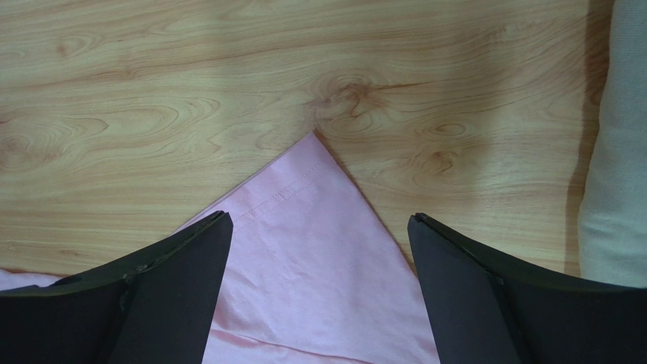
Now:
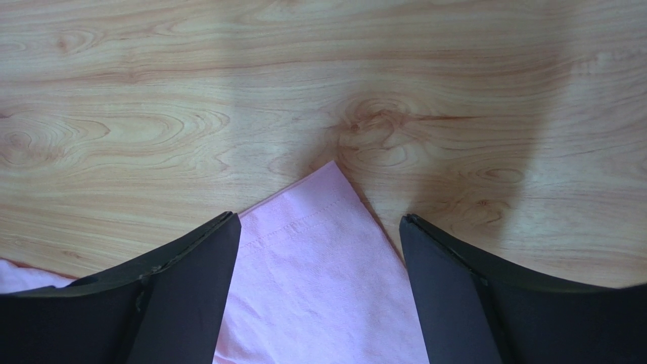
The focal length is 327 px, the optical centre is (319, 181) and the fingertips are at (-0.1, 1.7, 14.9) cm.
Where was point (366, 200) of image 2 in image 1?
[342, 164]
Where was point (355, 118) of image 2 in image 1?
[327, 92]
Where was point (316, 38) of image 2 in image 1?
[290, 28]
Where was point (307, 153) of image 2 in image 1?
[289, 128]
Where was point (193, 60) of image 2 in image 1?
[186, 55]
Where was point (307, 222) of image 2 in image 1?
[293, 188]
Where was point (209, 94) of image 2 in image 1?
[200, 83]
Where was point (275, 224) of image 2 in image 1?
[265, 194]
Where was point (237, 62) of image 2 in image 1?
[224, 53]
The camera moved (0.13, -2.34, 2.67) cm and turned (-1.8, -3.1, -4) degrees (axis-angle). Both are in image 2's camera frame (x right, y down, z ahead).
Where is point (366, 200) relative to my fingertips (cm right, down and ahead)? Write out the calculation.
Same point in image 1: (342, 164)
Lens distortion: small
With the camera's turn undone = (342, 164) rotated by (1.8, 3.1, 4) degrees = (361, 156)
Parallax in y = 156 - 200 = -44 px
Pixels from centre = 156 - 181 = -25 px
Depth = (focal length * move down - pixels from centre * move ahead) / parallax = (327 * (-2.34) - (-25) * 2.67) / (-44) = (-765.18 - (-66.75)) / (-44) = -698.43 / (-44) = 15.9 cm
Right of the camera = (x - centre x) * depth / focal length = (366 - 319) * 15.9 / 327 = 2.3 cm
Down from the camera = (y - centre y) * depth / focal length = (200 - 181) * 15.9 / 327 = 0.9 cm
From the fingertips = (right, down, depth) - fingertips = (2.3, 0.9, 15.9) - (-0.1, 1.7, 14.9) = (2.4, -0.8, 1.0) cm
Between the fingers? maybe
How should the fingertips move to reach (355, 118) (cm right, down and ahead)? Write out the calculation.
Same point in image 1: (327, 92)
Lens distortion: small
With the camera's turn undone = (327, 92) rotated by (1.8, 3.1, 4) degrees = (352, 82)
Parallax in y = 82 - 118 = -36 px
Pixels from centre = 82 - 181 = -99 px
Depth = (focal length * move down - pixels from centre * move ahead) / parallax = (327 * (-2.34) - (-99) * 2.67) / (-36) = (-765.18 - (-264.33)) / (-36) = -500.85 / (-36) = 13.9 cm
Right of the camera = (x - centre x) * depth / focal length = (355 - 319) * 13.9 / 327 = 1.5 cm
Down from the camera = (y - centre y) * depth / focal length = (118 - 181) * 13.9 / 327 = -2.7 cm
From the fingertips = (right, down, depth) - fingertips = (1.5, -2.7, 13.9) - (-0.1, 1.7, 14.9) = (1.6, -4.4, -1.0) cm
Between the fingers? no
